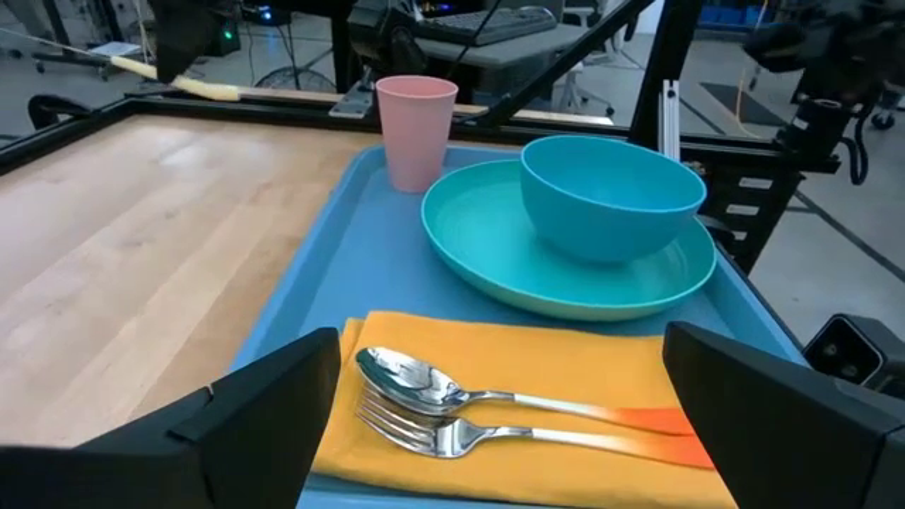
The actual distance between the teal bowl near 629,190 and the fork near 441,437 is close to 12.1 in.
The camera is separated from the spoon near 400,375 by 10.4 in.
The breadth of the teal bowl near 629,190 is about 5.6 in.
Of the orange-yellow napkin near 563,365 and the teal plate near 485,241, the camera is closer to the orange-yellow napkin.
